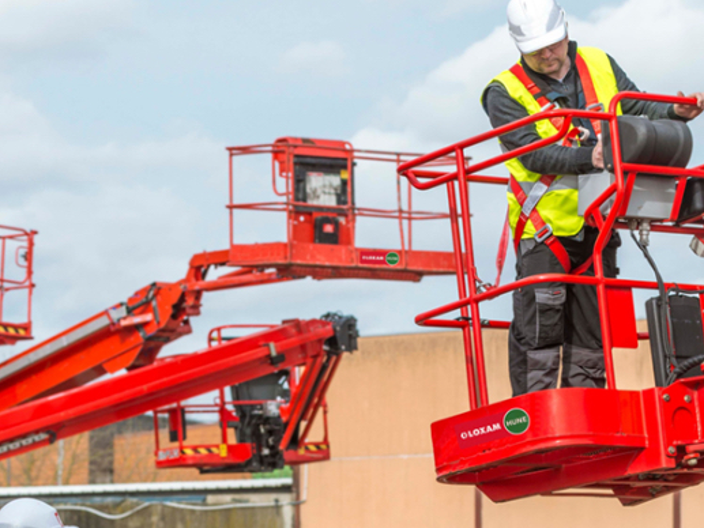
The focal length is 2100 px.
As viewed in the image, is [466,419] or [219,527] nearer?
[466,419]

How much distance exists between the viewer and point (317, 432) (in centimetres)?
3120

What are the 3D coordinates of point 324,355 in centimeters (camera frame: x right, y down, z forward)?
(-30, 100, 2293)

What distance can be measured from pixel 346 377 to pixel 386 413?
116cm

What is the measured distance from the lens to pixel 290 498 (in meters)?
31.1

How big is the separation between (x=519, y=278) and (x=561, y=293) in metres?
0.50

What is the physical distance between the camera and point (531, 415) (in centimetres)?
883

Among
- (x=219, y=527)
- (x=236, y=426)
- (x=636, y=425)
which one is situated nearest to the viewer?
(x=636, y=425)

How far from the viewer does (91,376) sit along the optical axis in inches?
941

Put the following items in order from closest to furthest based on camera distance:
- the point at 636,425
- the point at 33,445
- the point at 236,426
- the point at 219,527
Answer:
the point at 636,425, the point at 33,445, the point at 236,426, the point at 219,527

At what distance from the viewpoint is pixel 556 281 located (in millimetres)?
8941

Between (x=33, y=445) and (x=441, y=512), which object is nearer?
(x=33, y=445)

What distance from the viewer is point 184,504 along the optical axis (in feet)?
106

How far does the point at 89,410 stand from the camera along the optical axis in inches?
803

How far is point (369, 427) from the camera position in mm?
30225

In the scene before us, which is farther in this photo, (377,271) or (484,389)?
(377,271)

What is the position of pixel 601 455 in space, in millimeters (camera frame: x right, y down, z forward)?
(1087, 835, 9178)

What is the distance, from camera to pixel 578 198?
980 centimetres

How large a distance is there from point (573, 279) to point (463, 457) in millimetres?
1119

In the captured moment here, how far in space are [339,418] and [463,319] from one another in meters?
20.5

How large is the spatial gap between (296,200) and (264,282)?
94 cm

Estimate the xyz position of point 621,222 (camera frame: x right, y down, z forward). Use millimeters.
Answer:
(1233, -190, 9626)

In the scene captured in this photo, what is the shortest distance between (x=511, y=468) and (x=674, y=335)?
1113mm
